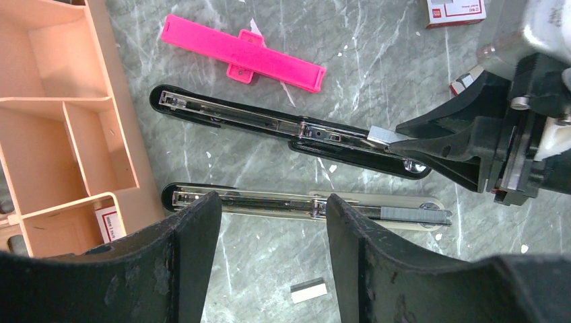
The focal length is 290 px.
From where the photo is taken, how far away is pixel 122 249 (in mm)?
74

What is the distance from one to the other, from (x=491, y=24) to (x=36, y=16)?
32.0cm

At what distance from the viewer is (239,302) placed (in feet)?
0.97

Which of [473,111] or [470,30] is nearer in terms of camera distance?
[473,111]

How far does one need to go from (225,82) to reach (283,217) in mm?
148

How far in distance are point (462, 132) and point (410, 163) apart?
0.430 ft

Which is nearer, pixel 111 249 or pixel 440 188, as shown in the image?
pixel 111 249

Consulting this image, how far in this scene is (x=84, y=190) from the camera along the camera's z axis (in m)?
0.27

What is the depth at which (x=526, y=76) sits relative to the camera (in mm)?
104

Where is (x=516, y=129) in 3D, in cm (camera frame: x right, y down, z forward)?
(11.8, -1.7, 14.6)

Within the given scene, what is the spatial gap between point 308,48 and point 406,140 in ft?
0.47

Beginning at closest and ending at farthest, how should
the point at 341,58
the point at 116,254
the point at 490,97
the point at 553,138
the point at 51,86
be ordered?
the point at 116,254 → the point at 553,138 → the point at 490,97 → the point at 51,86 → the point at 341,58

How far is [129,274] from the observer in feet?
0.20

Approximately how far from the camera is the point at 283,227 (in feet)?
0.99

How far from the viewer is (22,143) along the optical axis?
21.1 cm

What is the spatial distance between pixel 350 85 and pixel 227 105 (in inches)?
5.20

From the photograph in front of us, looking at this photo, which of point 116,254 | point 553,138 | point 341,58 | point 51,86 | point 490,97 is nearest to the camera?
point 116,254

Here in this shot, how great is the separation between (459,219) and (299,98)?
0.728 ft

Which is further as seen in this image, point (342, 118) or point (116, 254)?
point (342, 118)

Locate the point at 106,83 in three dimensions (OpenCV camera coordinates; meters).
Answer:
(-0.151, -0.068, 0.244)

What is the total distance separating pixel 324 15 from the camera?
30.8 cm

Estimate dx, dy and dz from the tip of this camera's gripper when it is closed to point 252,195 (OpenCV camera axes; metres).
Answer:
(-0.025, 0.013, 0.126)

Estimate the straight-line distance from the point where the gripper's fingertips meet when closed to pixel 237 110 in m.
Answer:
0.15

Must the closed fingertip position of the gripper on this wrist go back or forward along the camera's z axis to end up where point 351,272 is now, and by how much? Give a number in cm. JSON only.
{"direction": "back", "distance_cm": 5.5}

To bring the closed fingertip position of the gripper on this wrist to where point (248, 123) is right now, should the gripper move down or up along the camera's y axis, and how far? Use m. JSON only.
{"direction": "up", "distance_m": 0.055}

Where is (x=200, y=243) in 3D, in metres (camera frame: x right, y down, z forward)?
(-0.032, 0.031, 0.111)

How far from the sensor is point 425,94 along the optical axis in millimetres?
319
